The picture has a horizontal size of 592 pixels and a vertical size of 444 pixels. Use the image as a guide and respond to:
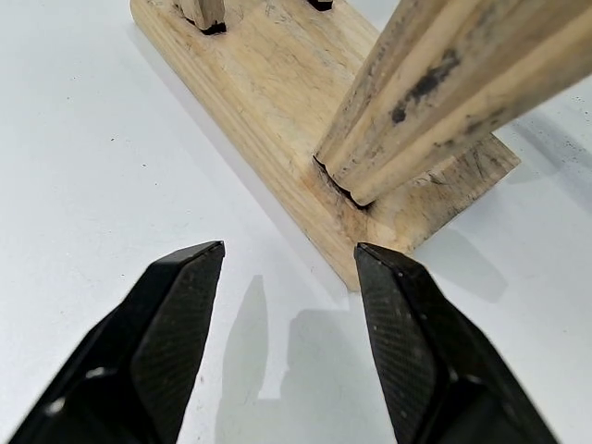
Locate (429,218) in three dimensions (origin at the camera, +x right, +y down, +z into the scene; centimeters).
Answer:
(6.7, -0.9, 14.2)

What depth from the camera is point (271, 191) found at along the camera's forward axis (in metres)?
0.165

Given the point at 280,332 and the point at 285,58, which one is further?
the point at 285,58

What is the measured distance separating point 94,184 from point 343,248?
0.433 feet

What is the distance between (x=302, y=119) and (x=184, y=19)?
0.099 meters

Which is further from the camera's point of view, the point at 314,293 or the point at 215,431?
the point at 314,293

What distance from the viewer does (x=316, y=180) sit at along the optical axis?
14.0 cm

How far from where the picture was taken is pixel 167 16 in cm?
16.9

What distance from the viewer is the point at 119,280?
5.15 inches

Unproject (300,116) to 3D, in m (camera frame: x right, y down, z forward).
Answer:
(0.001, -0.067, 0.155)

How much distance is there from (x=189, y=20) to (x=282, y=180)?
0.118 meters

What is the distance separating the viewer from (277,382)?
4.99 inches

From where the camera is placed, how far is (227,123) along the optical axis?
0.549 ft

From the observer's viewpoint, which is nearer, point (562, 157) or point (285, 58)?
point (285, 58)

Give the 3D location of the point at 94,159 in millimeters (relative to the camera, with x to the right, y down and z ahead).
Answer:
(-109, -41, 152)

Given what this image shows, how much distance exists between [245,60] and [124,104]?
3.12 inches

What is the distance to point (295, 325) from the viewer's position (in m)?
0.138

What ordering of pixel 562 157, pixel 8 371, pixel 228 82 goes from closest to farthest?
pixel 8 371
pixel 228 82
pixel 562 157

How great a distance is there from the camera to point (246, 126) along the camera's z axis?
0.153 metres

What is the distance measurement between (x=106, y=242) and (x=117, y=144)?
6.0 cm

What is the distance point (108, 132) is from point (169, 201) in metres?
0.057

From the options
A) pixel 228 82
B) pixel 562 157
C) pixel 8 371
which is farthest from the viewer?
pixel 562 157

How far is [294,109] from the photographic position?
15.7 centimetres
